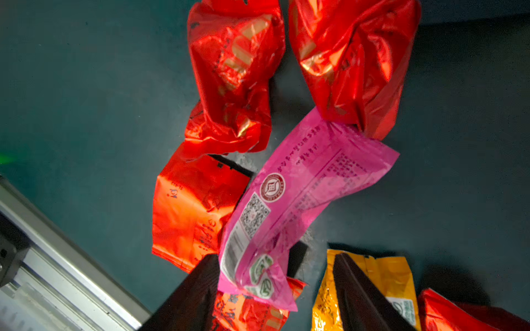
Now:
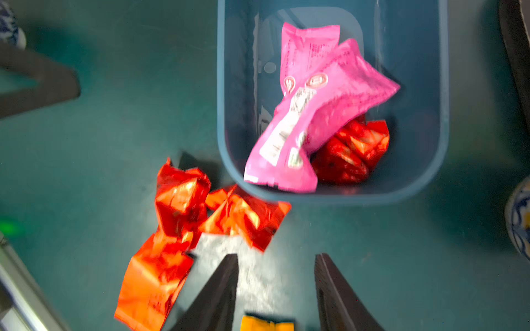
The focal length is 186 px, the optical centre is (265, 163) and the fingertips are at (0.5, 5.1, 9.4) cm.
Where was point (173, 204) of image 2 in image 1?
[223, 64]
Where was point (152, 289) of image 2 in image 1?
[197, 217]
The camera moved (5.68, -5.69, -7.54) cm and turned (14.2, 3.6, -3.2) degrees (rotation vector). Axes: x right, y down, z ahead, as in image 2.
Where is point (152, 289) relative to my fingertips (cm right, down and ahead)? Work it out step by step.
Match in image 1: (197, 217)
Lens distortion: small, but non-square pixels can throw off triangulation
Estimated depth ≈ 18.7 cm
Right of the camera ≈ -11.4 cm
Down from the camera ≈ 11.8 cm
Offset = (right, down, depth) − fingertips = (-11.4, 11.8, 18.7) − (0.5, 5.1, 9.4) = (-11.9, 6.7, 9.3) cm
Would closing now pinch that exact spot? no
